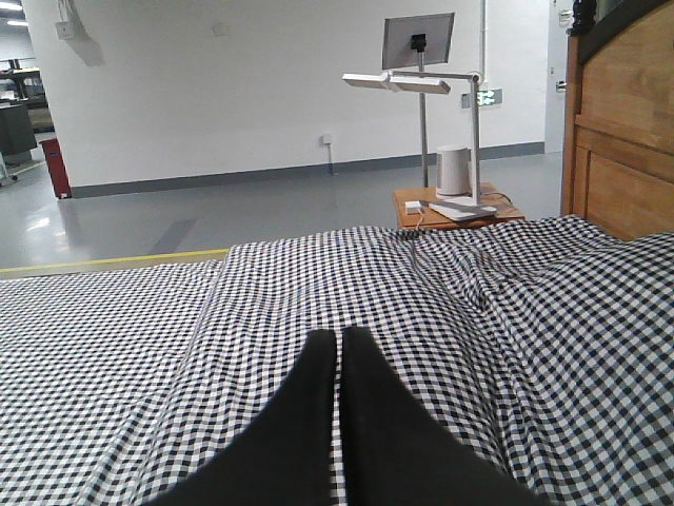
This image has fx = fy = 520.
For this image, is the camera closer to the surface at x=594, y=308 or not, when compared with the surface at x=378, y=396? no
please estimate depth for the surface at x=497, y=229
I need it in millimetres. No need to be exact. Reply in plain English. About 1477 mm from the camera.
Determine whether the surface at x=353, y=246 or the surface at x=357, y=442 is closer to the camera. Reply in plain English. The surface at x=357, y=442 is closest.
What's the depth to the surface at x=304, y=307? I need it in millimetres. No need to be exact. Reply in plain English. Maybe 1058 mm.
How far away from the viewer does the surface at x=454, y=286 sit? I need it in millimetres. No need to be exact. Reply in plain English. I'd say 1162 mm.
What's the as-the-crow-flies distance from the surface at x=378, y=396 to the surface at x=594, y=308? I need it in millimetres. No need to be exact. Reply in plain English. Somewhere around 832 mm.
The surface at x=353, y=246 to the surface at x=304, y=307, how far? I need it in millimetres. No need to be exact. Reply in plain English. ~306 mm
